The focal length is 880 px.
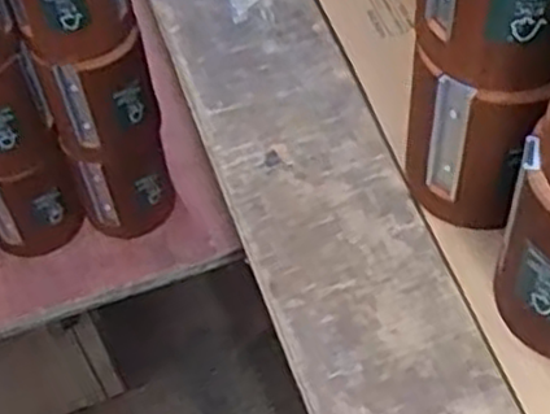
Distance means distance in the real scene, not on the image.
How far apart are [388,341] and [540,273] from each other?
0.094 m

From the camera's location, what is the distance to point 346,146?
0.516 metres

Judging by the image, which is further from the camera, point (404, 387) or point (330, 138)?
point (330, 138)

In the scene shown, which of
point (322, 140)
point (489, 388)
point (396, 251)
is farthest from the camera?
point (322, 140)

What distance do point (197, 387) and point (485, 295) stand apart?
0.775 metres

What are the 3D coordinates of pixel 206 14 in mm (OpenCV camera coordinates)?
(-45, -128, 589)

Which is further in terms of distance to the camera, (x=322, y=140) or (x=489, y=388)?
(x=322, y=140)

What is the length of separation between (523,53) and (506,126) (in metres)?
0.046

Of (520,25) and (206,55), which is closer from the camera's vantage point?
(520,25)

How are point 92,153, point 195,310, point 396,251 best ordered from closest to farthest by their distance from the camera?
point 396,251 → point 92,153 → point 195,310

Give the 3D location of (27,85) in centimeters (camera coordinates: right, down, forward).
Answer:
(-17.4, -8.6, 63.2)

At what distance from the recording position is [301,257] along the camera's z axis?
469 millimetres

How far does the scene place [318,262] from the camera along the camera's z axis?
46.6 cm

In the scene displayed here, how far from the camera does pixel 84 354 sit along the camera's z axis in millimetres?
1077

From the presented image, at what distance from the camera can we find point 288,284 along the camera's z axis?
0.460 meters

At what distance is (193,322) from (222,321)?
36 millimetres

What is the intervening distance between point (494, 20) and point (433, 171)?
0.355 feet

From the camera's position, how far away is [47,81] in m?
0.634

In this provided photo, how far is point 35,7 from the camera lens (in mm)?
583

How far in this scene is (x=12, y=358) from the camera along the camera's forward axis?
40.64 inches

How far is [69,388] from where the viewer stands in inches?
43.70

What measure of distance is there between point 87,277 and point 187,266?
8.2 cm

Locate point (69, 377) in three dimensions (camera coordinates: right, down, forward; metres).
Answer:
(-0.248, 0.206, 1.095)
